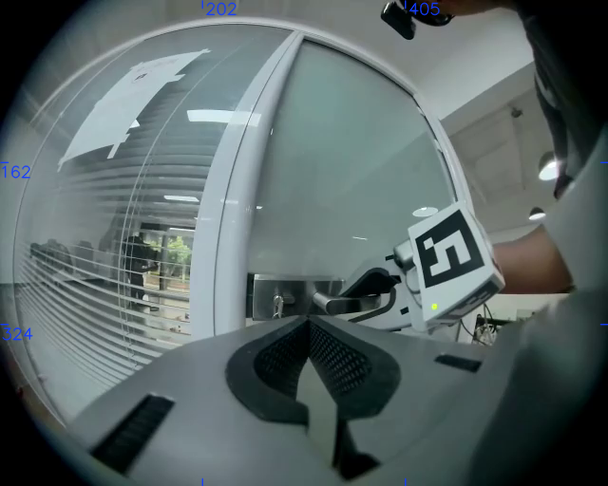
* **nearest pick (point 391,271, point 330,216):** Point 391,271
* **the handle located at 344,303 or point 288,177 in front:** The handle located at 344,303
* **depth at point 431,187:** 43.6 centimetres
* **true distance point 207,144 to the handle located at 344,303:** 34.3 centimetres
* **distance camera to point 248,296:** 20.0 centimetres
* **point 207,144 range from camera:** 19.4 centimetres
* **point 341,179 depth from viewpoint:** 29.5 centimetres
